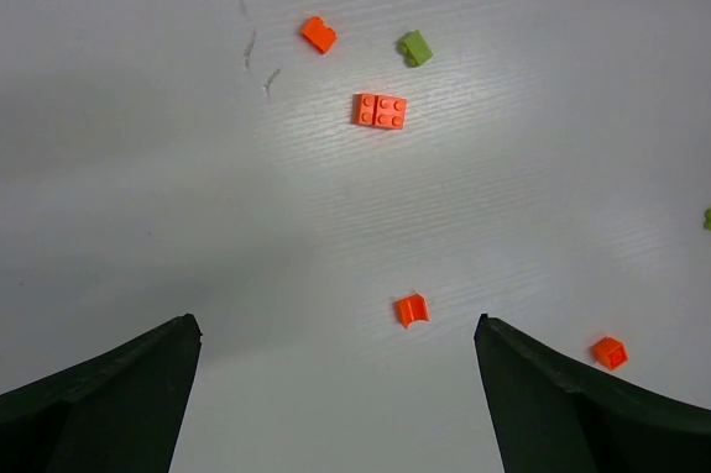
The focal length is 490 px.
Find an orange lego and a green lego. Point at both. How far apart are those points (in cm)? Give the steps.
Orange lego: pixel (320, 35), depth ≈ 24.1 cm
Green lego: pixel (414, 47), depth ≈ 25.5 cm
Difference across the image ≈ 4.9 cm
Depth difference = 25.5 - 24.1 = 1.4 cm
Total distance = √(difference across the image² + depth difference²) = √(4.9² + 1.4²) = 5.1 cm
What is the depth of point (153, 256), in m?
0.253
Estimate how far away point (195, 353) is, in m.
0.147
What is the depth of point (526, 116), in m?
0.288
